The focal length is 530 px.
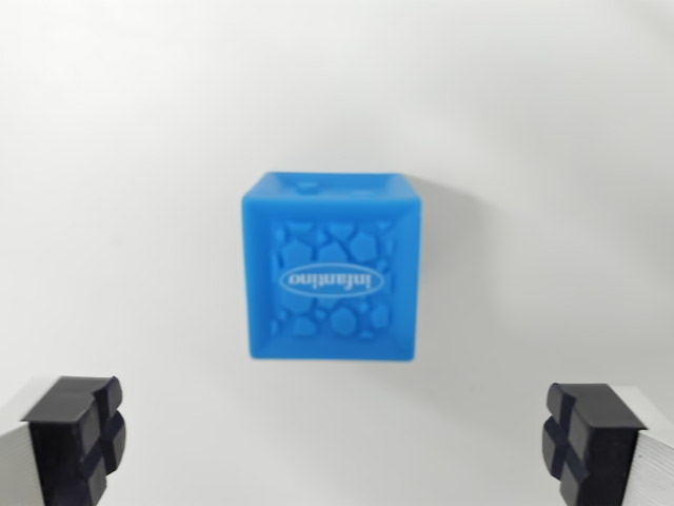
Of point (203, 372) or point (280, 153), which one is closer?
point (280, 153)

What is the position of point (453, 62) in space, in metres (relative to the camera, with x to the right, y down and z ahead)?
(0.040, -0.071, 0.198)

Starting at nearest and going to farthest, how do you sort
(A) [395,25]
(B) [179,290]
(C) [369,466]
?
(A) [395,25] < (B) [179,290] < (C) [369,466]

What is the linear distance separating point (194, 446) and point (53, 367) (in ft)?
0.228

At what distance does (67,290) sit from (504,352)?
0.185 meters

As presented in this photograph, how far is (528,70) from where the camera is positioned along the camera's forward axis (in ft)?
0.651

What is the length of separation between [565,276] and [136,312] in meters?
0.178

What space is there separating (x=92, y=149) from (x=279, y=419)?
5.36 inches

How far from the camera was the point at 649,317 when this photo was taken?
0.741 feet

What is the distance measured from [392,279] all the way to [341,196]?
0.101ft

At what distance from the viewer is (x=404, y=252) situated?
0.166 m

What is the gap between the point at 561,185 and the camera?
21.0 cm

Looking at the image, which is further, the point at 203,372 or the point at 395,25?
the point at 203,372

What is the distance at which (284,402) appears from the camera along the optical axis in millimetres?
236

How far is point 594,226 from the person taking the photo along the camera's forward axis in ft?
0.705

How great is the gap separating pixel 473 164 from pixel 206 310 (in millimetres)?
124

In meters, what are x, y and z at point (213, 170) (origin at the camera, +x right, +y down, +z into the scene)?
(-0.051, -0.033, 0.208)

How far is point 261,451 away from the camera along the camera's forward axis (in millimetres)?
243

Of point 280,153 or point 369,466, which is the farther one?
point 369,466

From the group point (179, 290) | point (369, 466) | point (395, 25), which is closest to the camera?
point (395, 25)

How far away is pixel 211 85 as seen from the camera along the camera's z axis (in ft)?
0.654

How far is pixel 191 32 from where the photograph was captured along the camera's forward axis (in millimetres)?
194

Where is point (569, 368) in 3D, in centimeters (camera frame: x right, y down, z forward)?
(9.7, 4.9, 23.2)
